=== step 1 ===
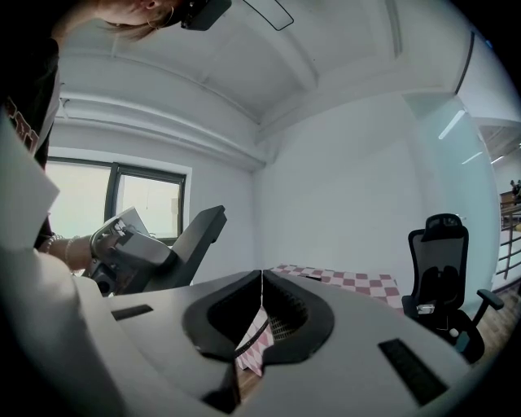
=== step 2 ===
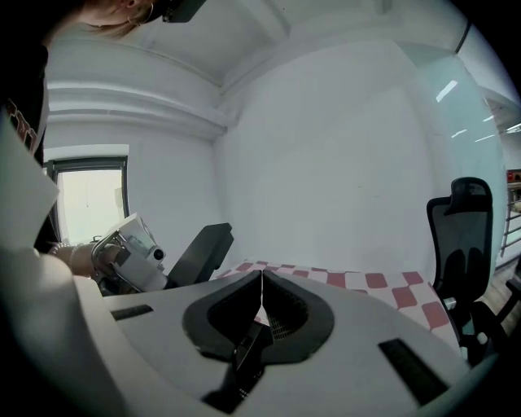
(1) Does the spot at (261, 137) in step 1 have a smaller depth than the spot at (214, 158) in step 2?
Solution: no
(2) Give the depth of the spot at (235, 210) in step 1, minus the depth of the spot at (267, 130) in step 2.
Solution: 73 cm
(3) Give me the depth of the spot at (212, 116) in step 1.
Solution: 164 cm
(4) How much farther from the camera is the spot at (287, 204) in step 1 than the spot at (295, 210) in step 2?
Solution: 59 cm
